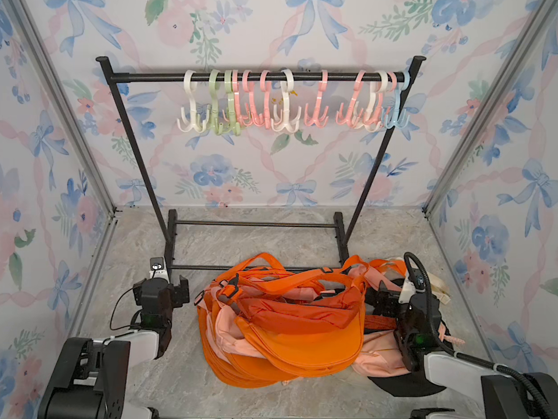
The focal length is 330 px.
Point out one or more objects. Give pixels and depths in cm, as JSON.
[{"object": "orange sling bag", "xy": [230, 373], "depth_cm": 83.2}, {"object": "white plastic hook", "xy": [287, 79], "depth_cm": 66.5}, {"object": "green plastic hook", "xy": [215, 77], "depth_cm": 66.5}, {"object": "white plastic hook left end", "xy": [197, 122], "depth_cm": 73.5}, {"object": "black metal garment rack", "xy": [192, 241], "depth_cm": 113.9}]
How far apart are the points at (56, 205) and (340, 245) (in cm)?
87.1
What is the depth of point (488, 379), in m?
0.472
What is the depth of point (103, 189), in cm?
118.9
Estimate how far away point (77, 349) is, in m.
0.483
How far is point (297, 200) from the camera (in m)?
1.258
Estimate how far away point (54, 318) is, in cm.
93.4
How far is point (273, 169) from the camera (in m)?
1.143
